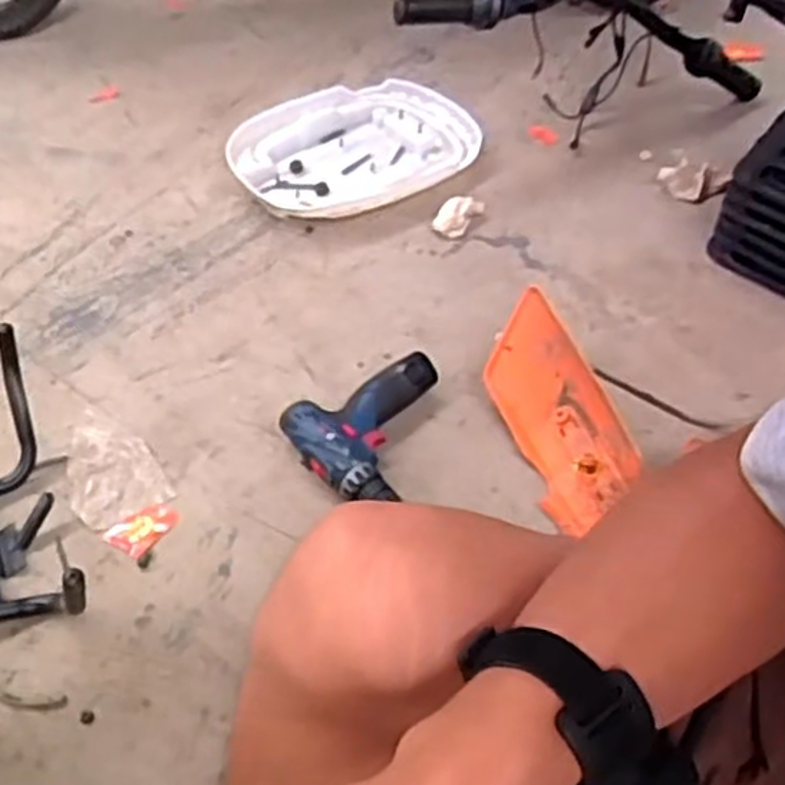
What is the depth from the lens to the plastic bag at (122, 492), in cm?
99.8
